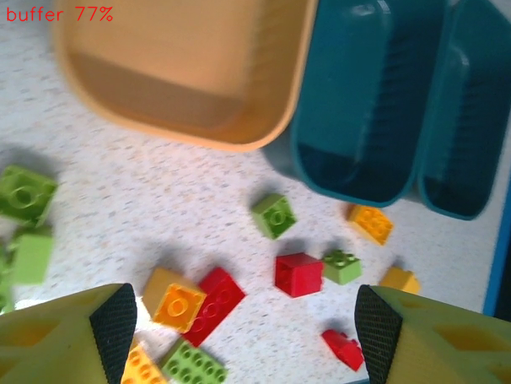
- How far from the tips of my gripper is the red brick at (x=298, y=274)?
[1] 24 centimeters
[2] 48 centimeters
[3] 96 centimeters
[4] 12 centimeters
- [1] 24 centimeters
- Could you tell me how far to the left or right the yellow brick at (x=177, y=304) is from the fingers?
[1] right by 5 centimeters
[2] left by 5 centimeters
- [2] left by 5 centimeters
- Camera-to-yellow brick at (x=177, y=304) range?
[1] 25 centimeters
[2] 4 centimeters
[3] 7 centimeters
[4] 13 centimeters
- [1] 25 centimeters
